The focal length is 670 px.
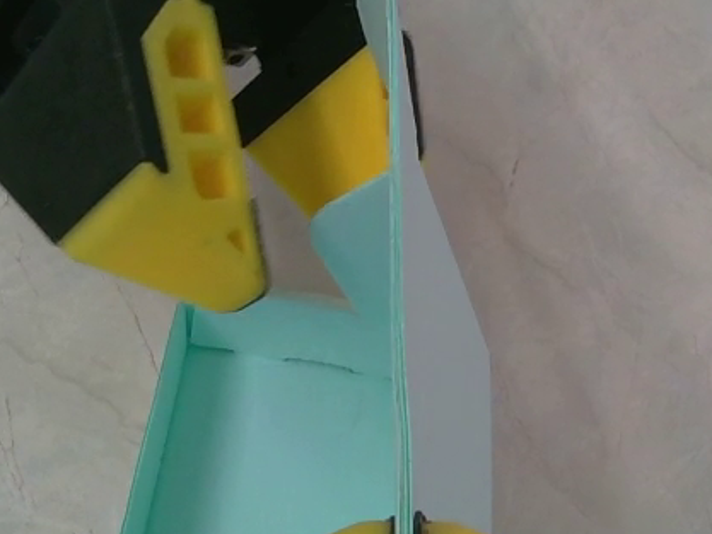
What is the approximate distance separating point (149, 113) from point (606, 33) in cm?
35.2

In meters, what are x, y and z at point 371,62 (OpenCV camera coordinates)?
(0.005, -0.057, 0.192)

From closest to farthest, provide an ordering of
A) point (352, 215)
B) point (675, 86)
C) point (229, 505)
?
point (352, 215)
point (229, 505)
point (675, 86)

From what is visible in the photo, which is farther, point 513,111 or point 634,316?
point 513,111

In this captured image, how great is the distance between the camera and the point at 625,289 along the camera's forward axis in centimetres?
31.3

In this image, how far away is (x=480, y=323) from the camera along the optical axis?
285 mm

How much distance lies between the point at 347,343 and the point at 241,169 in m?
0.11

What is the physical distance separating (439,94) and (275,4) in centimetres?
16.8

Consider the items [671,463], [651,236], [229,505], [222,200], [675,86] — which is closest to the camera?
[222,200]

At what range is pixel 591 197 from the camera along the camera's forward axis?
0.34 meters

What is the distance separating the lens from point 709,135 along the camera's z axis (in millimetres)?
383

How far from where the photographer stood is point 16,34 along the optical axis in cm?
14.8

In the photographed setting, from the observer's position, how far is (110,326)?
0.813ft

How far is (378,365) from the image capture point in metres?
0.24

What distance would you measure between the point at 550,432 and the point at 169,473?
5.87 inches

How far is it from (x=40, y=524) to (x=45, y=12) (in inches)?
6.08

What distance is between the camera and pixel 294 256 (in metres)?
0.28

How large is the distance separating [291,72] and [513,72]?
0.19m

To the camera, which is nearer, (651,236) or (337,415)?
(337,415)

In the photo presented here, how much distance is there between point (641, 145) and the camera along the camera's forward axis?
1.193ft

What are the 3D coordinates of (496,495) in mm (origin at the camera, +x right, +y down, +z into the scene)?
(54, 88, 250)

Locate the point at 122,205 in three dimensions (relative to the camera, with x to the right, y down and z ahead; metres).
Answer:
(-0.044, -0.011, 0.131)

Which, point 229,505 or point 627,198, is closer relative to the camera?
point 229,505
